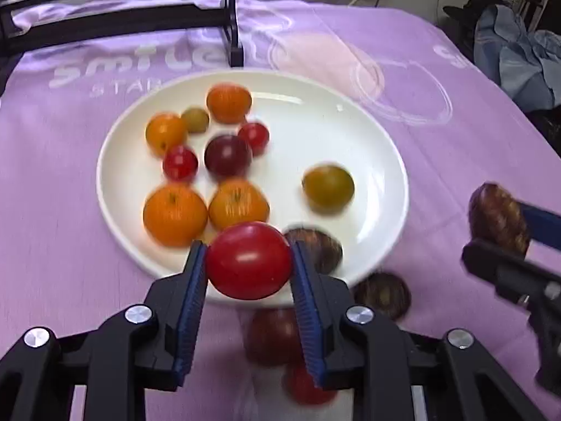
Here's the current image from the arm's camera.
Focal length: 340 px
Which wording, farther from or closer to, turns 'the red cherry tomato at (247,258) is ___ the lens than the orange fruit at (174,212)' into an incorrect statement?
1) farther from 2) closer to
1
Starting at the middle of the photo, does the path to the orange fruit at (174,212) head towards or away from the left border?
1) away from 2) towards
2
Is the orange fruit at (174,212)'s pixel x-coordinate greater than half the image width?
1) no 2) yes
1
